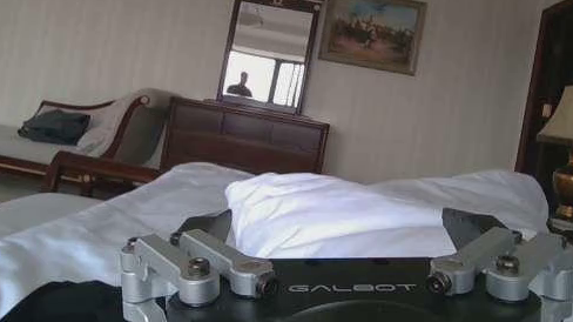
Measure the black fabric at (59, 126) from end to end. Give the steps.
Physical span: about 42.4 cm
Opposite edges: (24, 122), (84, 130)
Span in the image = sqrt((84 - 24)^2 + (130 - 122)^2) = 61 px
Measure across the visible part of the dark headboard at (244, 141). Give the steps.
Physical span: about 112.1 cm
Opposite edges: (168, 132), (323, 152)
Span in the image = sqrt((323 - 168)^2 + (152 - 132)^2) = 156 px
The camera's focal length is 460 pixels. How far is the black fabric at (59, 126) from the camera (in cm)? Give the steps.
Distance from the camera = focal length * physical span / span in the image = 460 * 42.4 / 61 = 319.7 cm
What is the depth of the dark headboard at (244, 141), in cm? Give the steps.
Distance from the camera = focal length * physical span / span in the image = 460 * 112.1 / 156 = 330.6 cm
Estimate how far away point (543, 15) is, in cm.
368.1
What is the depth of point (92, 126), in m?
3.417
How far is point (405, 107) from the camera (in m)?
3.791
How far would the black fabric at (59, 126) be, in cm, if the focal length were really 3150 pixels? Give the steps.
Distance from the camera = focal length * physical span / span in the image = 3150 * 42.4 / 61 = 2189.5 cm
